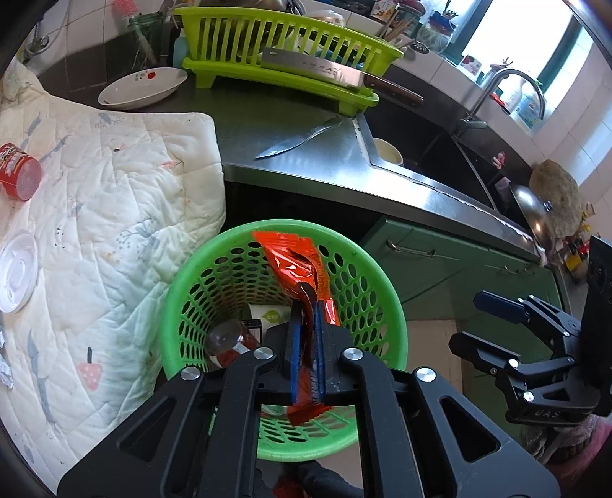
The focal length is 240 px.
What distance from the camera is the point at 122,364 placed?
140 millimetres

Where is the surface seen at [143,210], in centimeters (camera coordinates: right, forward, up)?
(-16.8, 19.7, 3.8)

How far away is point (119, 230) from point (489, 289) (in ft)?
3.448

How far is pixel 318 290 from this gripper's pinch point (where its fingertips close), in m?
0.014

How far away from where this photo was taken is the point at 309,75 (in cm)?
33.4

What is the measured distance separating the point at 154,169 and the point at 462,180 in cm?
74.6

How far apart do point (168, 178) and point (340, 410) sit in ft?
1.110

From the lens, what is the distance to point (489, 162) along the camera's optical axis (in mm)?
705

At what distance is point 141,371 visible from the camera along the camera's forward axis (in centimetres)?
16.8

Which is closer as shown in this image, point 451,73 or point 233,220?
point 233,220

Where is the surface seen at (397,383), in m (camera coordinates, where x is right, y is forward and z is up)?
(0.032, 0.070, -0.048)

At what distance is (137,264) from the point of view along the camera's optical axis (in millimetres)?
182

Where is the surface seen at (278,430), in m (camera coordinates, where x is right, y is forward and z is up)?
(-0.033, 0.208, -0.208)

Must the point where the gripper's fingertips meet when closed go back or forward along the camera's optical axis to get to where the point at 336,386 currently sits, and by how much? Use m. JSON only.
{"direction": "back", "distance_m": 0.063}

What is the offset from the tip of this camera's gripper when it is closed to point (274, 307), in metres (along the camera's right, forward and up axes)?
(-0.059, 0.282, -0.073)

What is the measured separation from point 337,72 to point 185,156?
287 mm

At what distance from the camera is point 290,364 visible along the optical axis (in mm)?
76

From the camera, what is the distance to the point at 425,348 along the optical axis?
3.343 feet

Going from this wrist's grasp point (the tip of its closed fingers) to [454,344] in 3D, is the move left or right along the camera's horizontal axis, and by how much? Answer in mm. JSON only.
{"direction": "right", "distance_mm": 98}

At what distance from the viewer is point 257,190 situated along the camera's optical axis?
0.303 metres

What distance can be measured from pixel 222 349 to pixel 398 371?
265 mm

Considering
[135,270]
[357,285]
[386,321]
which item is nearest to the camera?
[135,270]

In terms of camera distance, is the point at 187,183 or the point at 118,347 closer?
the point at 118,347

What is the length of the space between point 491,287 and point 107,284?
1.027 meters

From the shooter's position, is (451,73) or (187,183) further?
(451,73)

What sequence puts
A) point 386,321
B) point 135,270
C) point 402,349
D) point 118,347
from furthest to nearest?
1. point 386,321
2. point 402,349
3. point 135,270
4. point 118,347

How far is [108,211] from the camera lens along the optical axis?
17.4 centimetres
